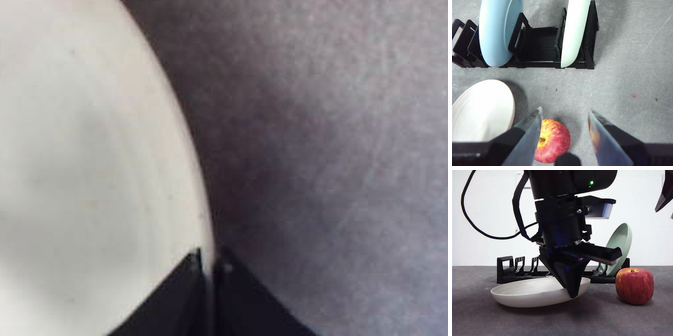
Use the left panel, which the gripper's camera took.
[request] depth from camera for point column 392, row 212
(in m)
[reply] 0.157 m
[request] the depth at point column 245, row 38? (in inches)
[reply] 6.1 in
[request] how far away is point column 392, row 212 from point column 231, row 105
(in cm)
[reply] 5.1 cm
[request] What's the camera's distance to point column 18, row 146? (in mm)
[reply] 158 mm
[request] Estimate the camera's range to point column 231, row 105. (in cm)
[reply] 15.6 cm
